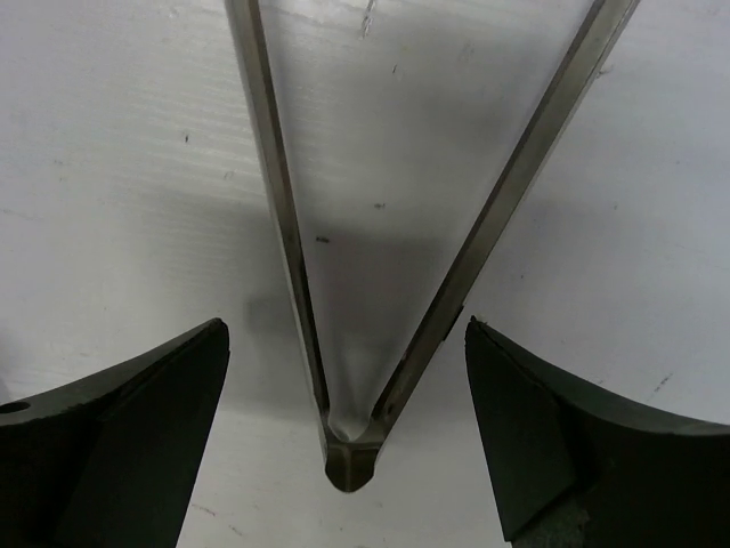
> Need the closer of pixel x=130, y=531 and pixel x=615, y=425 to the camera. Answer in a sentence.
Between pixel x=130, y=531 and pixel x=615, y=425, the one that comes first in depth is pixel x=615, y=425.
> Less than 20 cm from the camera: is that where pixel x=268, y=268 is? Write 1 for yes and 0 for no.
1
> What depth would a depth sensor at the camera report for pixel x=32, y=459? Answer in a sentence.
The estimated depth of pixel x=32, y=459 from the camera is 6.3 cm.
